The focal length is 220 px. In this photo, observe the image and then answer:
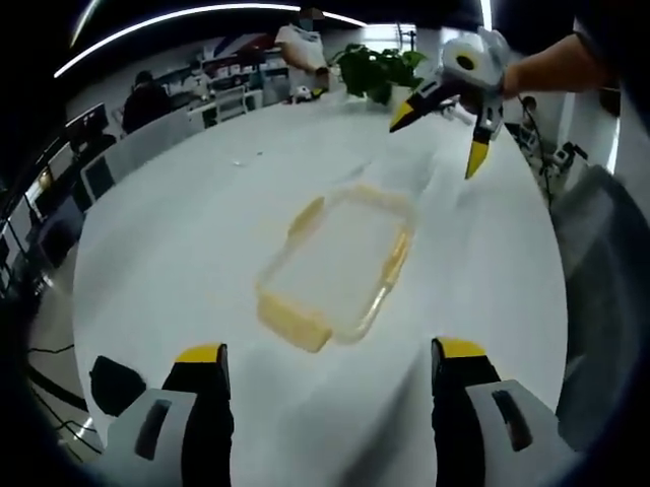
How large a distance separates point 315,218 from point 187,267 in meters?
0.162

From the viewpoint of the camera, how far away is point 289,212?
0.266m

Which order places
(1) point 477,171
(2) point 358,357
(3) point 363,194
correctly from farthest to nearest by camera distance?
(1) point 477,171 → (3) point 363,194 → (2) point 358,357

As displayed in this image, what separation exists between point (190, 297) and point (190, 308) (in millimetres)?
14

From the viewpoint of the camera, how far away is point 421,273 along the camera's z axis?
193 millimetres

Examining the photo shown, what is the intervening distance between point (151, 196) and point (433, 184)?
22.33 inches

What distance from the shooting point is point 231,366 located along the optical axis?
138 millimetres

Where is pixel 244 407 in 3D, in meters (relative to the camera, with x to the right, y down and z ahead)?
(-0.063, 0.119, 0.116)

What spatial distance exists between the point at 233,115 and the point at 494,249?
10.013 feet

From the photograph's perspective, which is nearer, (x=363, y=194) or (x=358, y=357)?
(x=358, y=357)

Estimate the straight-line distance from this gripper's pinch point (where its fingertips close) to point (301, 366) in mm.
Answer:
47

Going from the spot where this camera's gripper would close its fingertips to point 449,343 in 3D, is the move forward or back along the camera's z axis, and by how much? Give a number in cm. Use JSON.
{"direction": "back", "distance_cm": 3.4}

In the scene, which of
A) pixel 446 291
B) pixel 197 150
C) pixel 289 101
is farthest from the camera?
pixel 289 101

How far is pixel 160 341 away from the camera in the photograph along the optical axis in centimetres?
14.6

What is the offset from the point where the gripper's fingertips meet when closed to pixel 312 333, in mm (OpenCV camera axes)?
(-10, 14, 24)

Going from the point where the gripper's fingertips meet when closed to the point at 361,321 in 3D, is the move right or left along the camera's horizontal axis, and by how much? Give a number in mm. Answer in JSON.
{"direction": "right", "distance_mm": 27}

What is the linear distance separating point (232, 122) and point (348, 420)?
1012 mm

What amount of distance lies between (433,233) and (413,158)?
0.700 feet

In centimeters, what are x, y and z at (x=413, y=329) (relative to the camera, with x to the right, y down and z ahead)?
(6.8, 6.8, 15.6)

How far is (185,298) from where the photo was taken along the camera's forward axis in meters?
0.181

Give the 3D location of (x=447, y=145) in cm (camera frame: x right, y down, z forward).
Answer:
(29.3, -24.8, 43.9)

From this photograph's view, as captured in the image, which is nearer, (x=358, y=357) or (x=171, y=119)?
(x=358, y=357)

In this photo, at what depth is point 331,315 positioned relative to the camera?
169mm

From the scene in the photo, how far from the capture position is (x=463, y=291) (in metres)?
0.174

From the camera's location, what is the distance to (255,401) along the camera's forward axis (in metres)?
0.120

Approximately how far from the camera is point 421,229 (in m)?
0.234

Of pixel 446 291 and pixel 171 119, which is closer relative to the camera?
pixel 446 291
